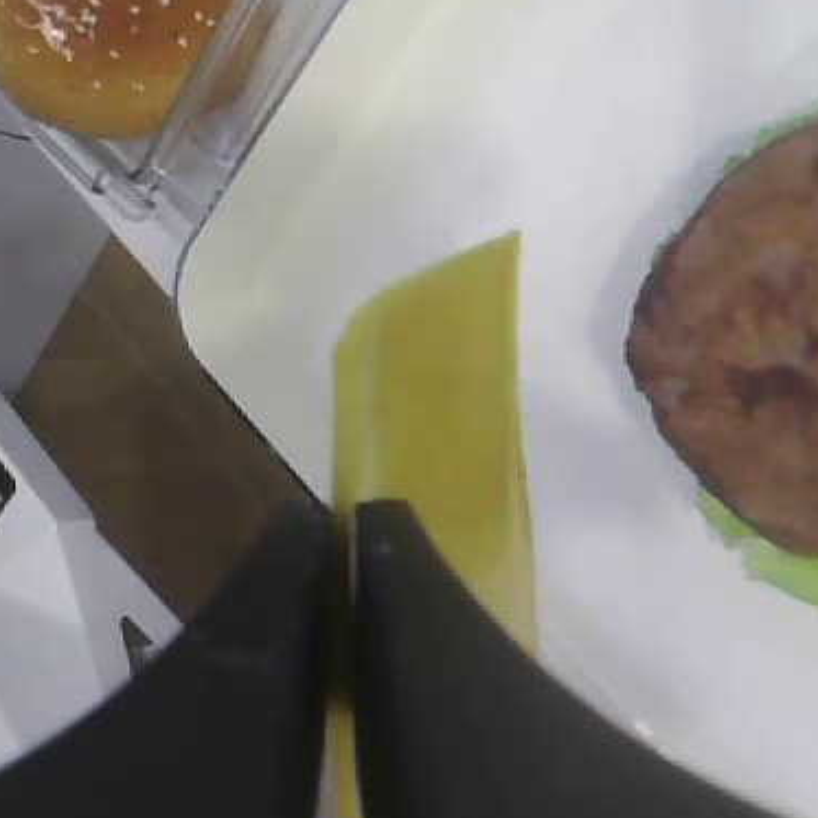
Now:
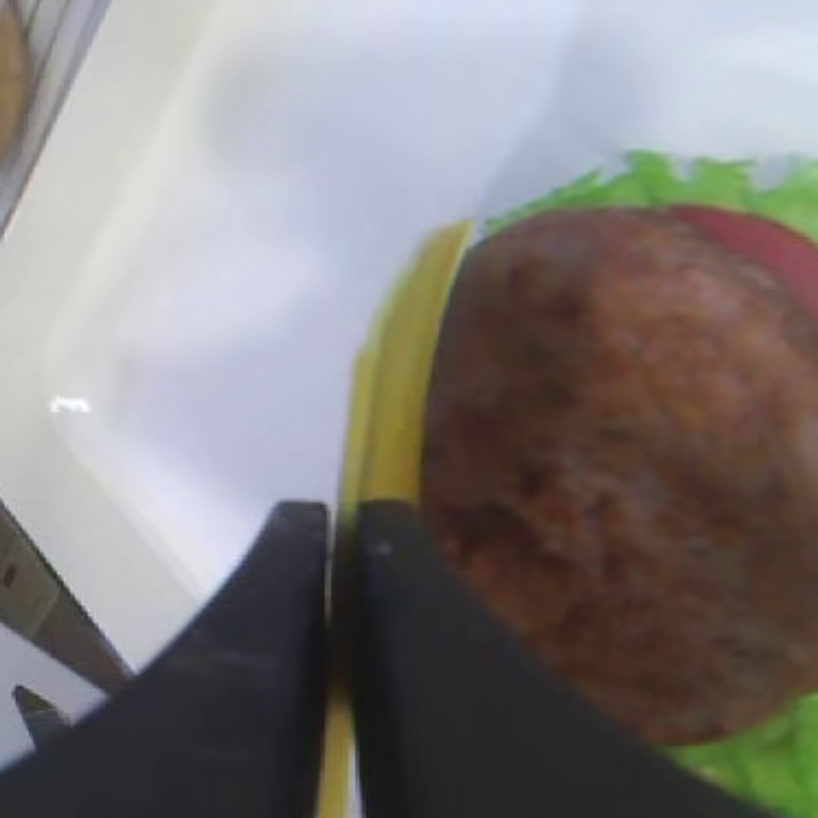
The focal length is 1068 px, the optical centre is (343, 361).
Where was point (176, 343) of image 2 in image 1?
[399, 257]
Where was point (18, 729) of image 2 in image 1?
[122, 661]
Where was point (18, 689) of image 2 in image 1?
[125, 620]
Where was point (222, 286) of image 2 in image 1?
[452, 205]
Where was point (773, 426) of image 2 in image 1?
out of view
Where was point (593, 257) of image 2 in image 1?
out of view
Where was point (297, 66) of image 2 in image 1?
[547, 8]
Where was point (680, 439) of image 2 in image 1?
out of view
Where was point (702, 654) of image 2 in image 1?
out of view
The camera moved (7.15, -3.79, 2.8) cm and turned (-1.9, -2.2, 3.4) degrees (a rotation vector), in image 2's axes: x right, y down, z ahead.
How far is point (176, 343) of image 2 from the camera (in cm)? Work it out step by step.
In image 1: (399, 257)
Lens distortion: small
Corrected for the turn = (399, 257) rotated by (1.9, 2.2, -3.4) degrees = (433, 216)
Disparity in x = 433 − 176 = 257 px
Pixels from centre = 433 − 343 = 90 px
Depth = (focal length × move right − pixels from centre × move ahead) / disparity = (1068 × 7.15 − 90 × 2.8) / 257 = (7636.2 − 252) / 257 = 7384.2 / 257 = 28.7 cm
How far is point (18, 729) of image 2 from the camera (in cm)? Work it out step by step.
In image 1: (122, 661)
Lens distortion: small
Corrected for the turn = (122, 661) rotated by (1.9, 2.2, -3.4) degrees = (183, 632)
Disparity in x = 183 − 18 = 165 px
Pixels from centre = 183 − 343 = -160 px
Depth = (focal length × move right − pixels from centre × move ahead) / disparity = (1068 × 7.15 − (-160) × 2.8) / 165 = (7636.2 − (-448)) / 165 = 8084.2 / 165 = 49.0 cm
